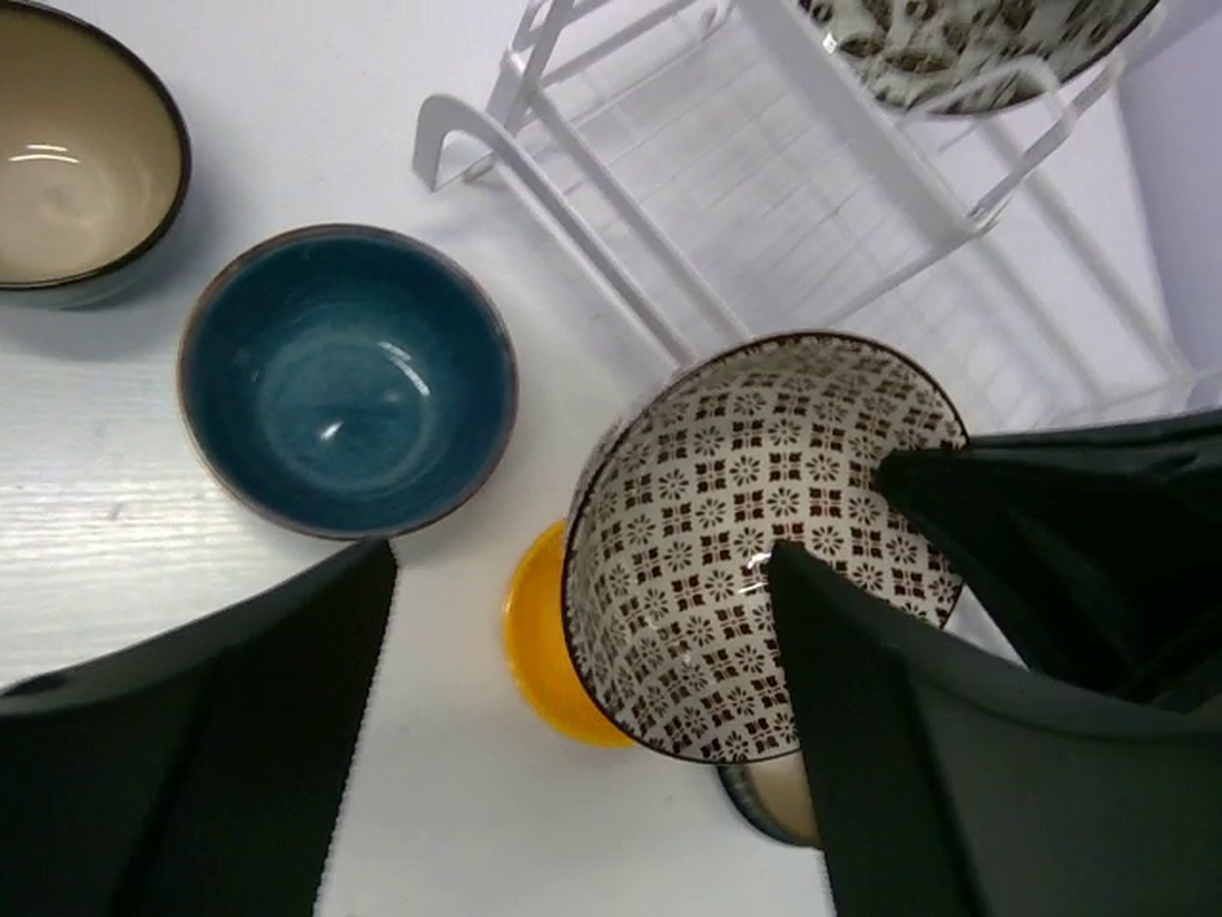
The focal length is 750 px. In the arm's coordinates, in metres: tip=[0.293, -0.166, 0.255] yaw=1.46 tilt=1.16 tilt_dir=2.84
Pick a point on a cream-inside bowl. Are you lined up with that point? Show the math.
Cream-inside bowl: at (96, 148)
Spot straight below the gripper: (396, 606)
Gap right in the picture ≈ -0.153 m
Gap up in the picture ≈ 0.198 m
Picture right, in the arm's axes = (cos(yaw), sin(yaw)) = (cos(1.46), sin(1.46)) = (0.111, 0.994)
Picture up, in the arm's axes = (-sin(yaw), cos(yaw)) = (-0.994, 0.111)
Move = gap right · picture right + gap up · picture up = -0.153 · (0.111, 0.994) + 0.198 · (-0.994, 0.111) = (-0.214, -0.130) m
New position = tip + move = (0.293, -0.166) + (-0.214, -0.130) = (0.079, -0.296) m
Length of the move = √((-0.214)² + (-0.130)²) = 0.250 m
Lined up (within 0.02 m)? 0.250 ≥ 0.02, so no
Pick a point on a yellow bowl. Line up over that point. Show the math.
Yellow bowl: at (537, 650)
Spot straight below the gripper: (396, 606)
Gap right in the picture ≈ 0.062 m
Gap up in the picture ≈ -0.019 m
Picture right, in the arm's axes = (cos(yaw), sin(yaw)) = (cos(1.46), sin(1.46)) = (0.111, 0.994)
Picture up, in the arm's axes = (-sin(yaw), cos(yaw)) = (-0.994, 0.111)
Move = gap right · picture right + gap up · picture up = 0.062 · (0.111, 0.994) + (-0.019) · (-0.994, 0.111) = (0.026, 0.060) m
New position = tip + move = (0.293, -0.166) + (0.026, 0.060) = (0.319, -0.106) m
Length of the move = √(0.026² + 0.060²) = 0.065 m
Lined up already (within 0.02 m)? 0.065 ≥ 0.02, so no
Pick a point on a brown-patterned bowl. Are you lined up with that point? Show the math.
Brown-patterned bowl: at (757, 449)
Spot straight below the gripper: (396, 606)
Gap right in the picture ≈ 0.069 m
Gap up in the picture ≈ 0.039 m
Picture right, in the arm's axes = (cos(yaw), sin(yaw)) = (cos(1.46), sin(1.46)) = (0.111, 0.994)
Picture up, in the arm's axes = (-sin(yaw), cos(yaw)) = (-0.994, 0.111)
Move = gap right · picture right + gap up · picture up = 0.069 · (0.111, 0.994) + 0.039 · (-0.994, 0.111) = (-0.031, 0.073) m
New position = tip + move = (0.293, -0.166) + (-0.031, 0.073) = (0.262, -0.093) m
Length of the move = √((-0.031)² + 0.073²) = 0.079 m
Lined up (within 0.02 m)? 0.079 ≥ 0.02, so no
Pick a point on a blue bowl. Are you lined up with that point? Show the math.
Blue bowl: at (350, 373)
Spot straight below the gripper: (396, 606)
Gap right in the picture ≈ -0.033 m
Gap up in the picture ≈ 0.114 m
Picture right, in the arm's axes = (cos(yaw), sin(yaw)) = (cos(1.46), sin(1.46)) = (0.111, 0.994)
Picture up, in the arm's axes = (-sin(yaw), cos(yaw)) = (-0.994, 0.111)
Move = gap right · picture right + gap up · picture up = -0.033 · (0.111, 0.994) + 0.114 · (-0.994, 0.111) = (-0.117, -0.020) m
New position = tip + move = (0.293, -0.166) + (-0.117, -0.020) = (0.176, -0.186) m
Length of the move = √((-0.117)² + (-0.020)²) = 0.119 m
Lined up (within 0.02 m)? 0.119 ≥ 0.02, so no
